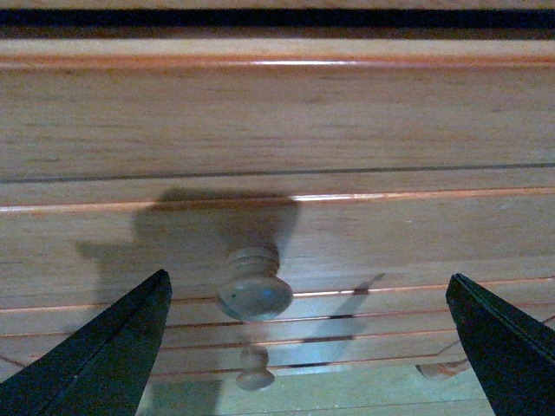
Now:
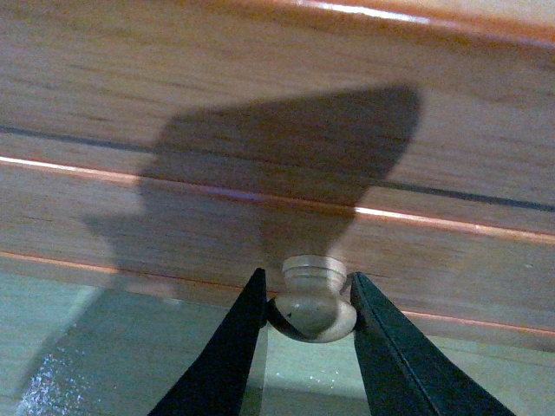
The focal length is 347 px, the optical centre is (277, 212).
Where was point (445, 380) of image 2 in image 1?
on the gripper
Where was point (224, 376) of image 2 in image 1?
on the gripper
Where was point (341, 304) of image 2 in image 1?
moved
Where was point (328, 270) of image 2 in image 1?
moved
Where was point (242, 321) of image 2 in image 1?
on the gripper
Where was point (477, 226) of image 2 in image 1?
moved
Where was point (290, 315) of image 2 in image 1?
moved
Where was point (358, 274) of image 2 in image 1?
on the gripper
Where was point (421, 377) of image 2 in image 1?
on the gripper
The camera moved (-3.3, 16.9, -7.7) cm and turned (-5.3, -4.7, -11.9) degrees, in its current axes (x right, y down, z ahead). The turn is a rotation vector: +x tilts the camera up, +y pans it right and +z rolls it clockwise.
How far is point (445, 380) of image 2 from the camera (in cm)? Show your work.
Same point in image 1: it moves with the camera, so can't triangulate
Depth ≈ 6.2 cm
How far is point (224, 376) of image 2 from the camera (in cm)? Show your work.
Same point in image 1: it moves with the camera, so can't triangulate
Depth ≈ 6.3 cm
